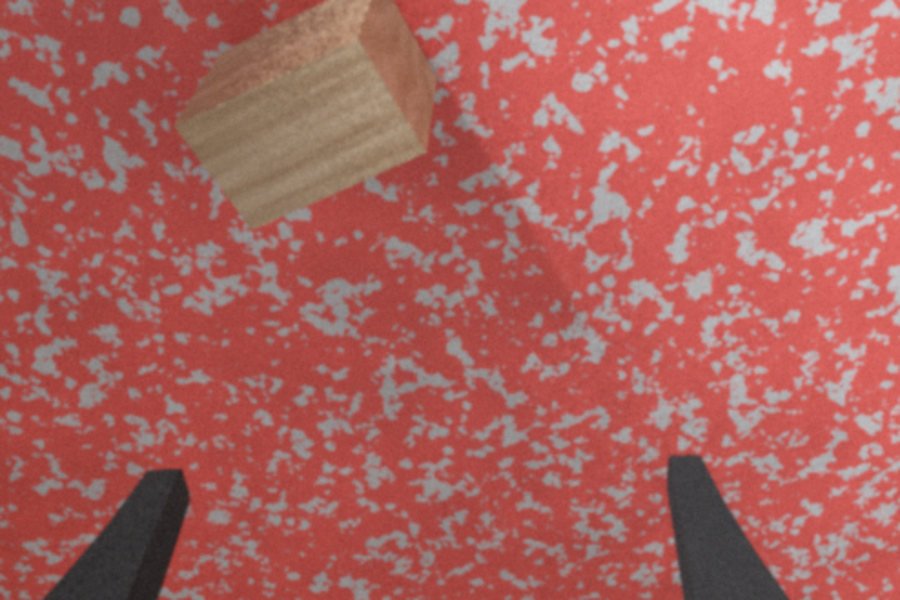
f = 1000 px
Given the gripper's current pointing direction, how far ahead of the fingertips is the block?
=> Approximately 16.8 cm.
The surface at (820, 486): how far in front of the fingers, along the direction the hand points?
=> Approximately 22.3 cm.
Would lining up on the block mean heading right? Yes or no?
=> No.
